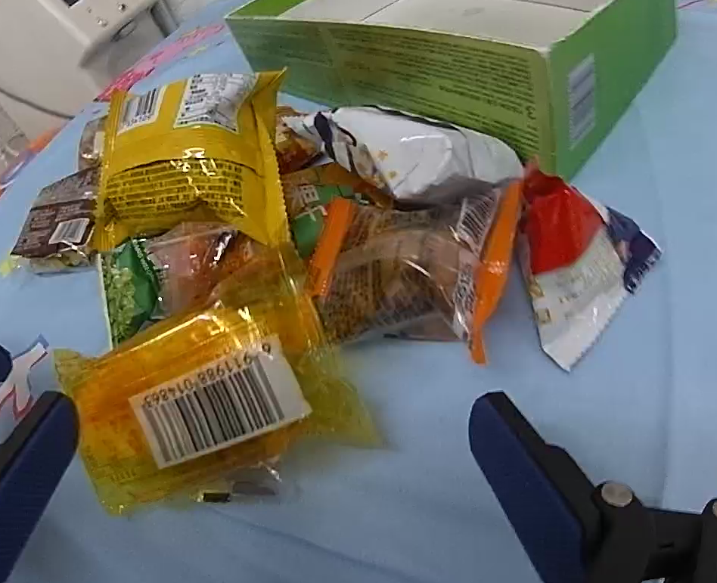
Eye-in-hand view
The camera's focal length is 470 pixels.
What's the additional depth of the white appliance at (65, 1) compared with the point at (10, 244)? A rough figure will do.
About 20cm.

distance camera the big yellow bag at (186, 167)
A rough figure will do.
Estimated at 17cm.

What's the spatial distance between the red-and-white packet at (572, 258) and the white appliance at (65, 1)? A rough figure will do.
Somewhere around 83cm.

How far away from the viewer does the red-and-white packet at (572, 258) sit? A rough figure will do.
Depth: 14cm.

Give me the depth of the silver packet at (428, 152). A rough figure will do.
It's about 16cm away.

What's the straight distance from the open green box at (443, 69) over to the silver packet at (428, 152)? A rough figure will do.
I'd say 6cm.

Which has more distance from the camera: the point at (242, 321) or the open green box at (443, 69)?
The farther one is the open green box at (443, 69).

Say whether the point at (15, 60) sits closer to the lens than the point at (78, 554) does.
no

